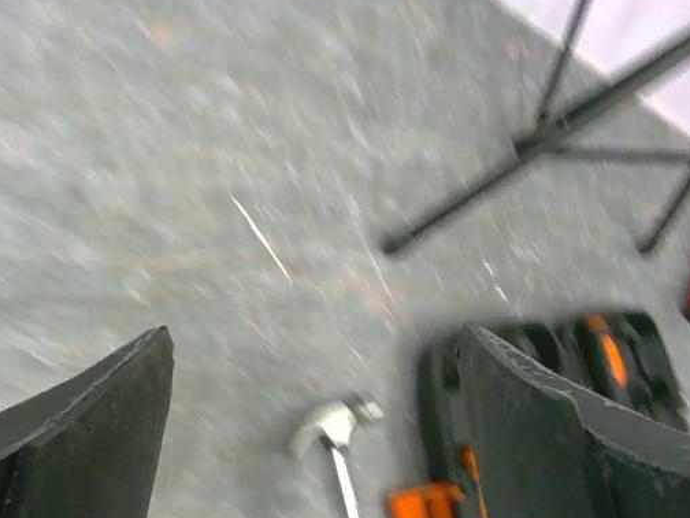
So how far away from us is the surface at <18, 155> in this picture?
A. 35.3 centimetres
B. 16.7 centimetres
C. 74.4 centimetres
A.
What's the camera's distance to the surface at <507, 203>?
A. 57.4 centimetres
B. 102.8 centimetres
A.
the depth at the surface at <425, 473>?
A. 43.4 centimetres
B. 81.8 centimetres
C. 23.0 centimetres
A.
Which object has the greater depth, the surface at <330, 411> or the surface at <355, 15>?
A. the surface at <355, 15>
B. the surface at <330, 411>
A.
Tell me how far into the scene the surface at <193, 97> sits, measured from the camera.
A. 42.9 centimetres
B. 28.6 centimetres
A.
